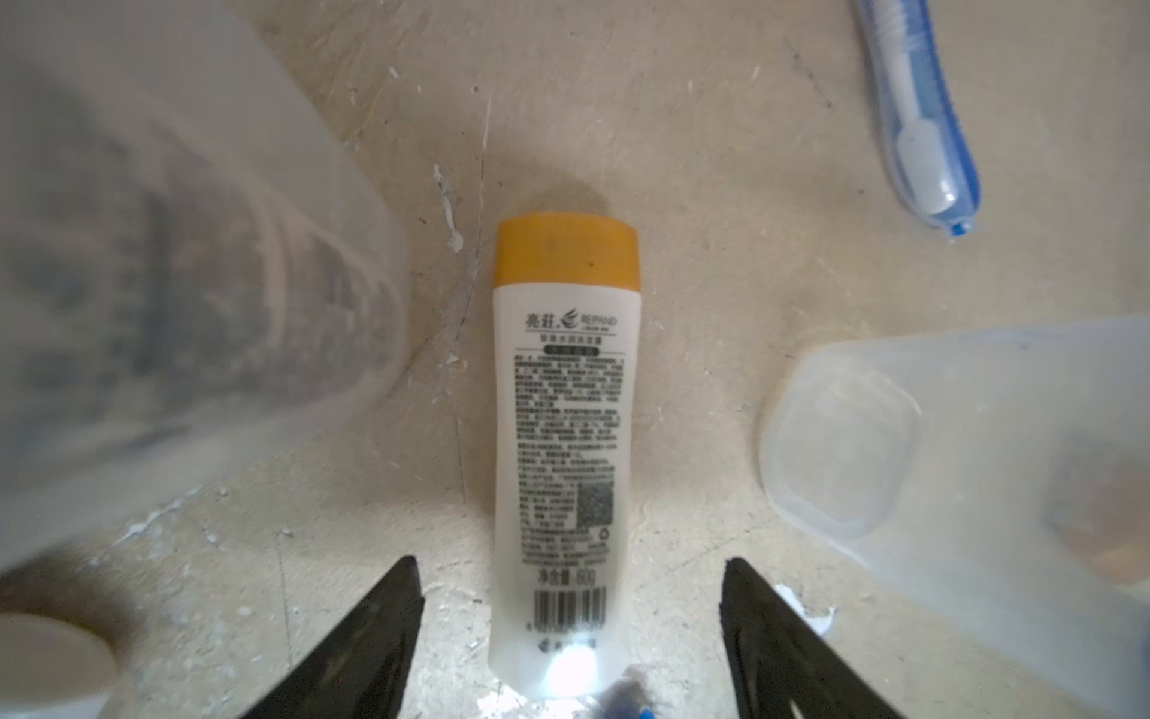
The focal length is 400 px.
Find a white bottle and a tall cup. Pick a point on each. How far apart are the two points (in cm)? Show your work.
White bottle: at (566, 398), depth ~ 10.5 cm
Tall cup: at (934, 386), depth ~ 15.6 cm
Gap in the image plane ~ 14.2 cm
Depth gap = 15.6 - 10.5 = 5.1 cm
Total distance = sqrt(gap in the image plane**2 + depth gap**2) = sqrt(14.2**2 + 5.1**2) = 15.1 cm
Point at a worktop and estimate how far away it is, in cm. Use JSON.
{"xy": [716, 123], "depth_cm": 14.1}
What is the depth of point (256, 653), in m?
0.113
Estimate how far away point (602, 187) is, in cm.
13.3
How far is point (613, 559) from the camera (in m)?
0.107
